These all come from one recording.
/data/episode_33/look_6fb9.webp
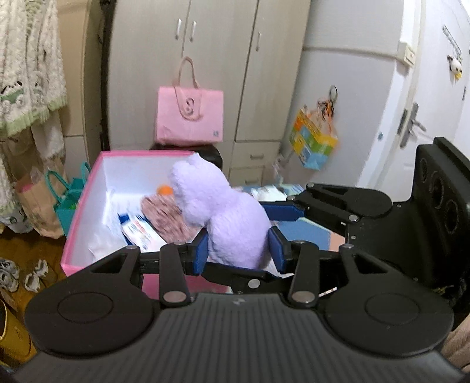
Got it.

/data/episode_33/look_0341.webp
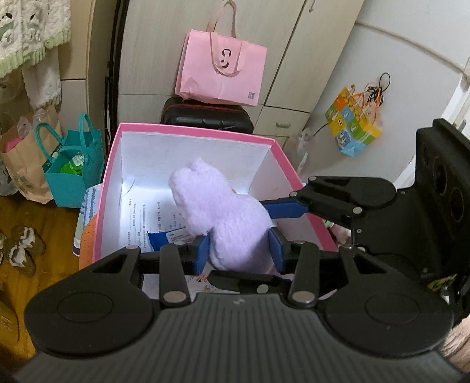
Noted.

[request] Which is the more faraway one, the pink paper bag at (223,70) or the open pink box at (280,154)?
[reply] Looks like the pink paper bag.
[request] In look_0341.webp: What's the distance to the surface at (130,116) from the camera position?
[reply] 33.7 inches, roughly.
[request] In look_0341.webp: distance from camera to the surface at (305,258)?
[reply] Looks like 3.6 inches.
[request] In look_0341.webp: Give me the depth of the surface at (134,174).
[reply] It's roughly 10.7 inches from the lens.
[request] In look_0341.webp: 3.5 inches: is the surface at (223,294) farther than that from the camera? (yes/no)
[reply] No
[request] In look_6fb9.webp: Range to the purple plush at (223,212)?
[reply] Approximately 5.9 inches.
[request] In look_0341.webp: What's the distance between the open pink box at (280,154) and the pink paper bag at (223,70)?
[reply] Approximately 23.6 inches.
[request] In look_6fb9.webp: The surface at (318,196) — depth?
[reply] 7.5 inches, roughly.
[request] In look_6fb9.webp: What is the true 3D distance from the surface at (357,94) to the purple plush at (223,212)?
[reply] Around 38.4 inches.
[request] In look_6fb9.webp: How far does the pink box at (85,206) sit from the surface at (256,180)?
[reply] It comes to 51.2 inches.
